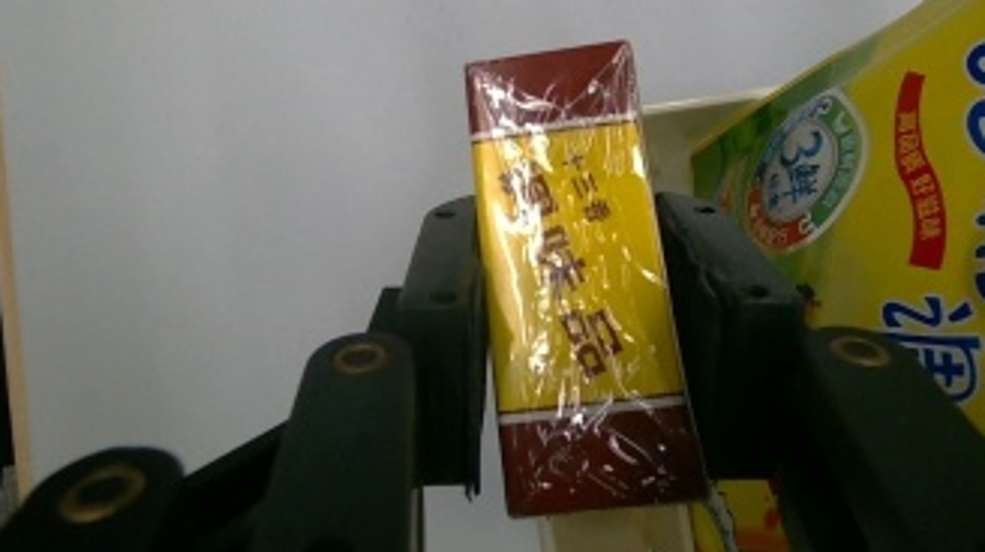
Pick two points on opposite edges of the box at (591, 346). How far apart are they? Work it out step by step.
Physical span ≈ 6.2 cm
Edges: (561, 50), (608, 507)
Span in pixels = sqrt((608 - 561)^2 + (507 - 50)^2) = 459 px
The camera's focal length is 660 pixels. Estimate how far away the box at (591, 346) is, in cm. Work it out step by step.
Depth = focal length * physical span / span in pixels = 660 * 6.2 / 459 = 8.9 cm
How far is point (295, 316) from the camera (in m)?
0.223
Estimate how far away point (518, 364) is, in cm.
8.5
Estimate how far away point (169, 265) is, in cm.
22.0
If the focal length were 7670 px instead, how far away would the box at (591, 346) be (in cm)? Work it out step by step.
Depth = focal length * physical span / span in pixels = 7670 * 6.2 / 459 = 103.6 cm
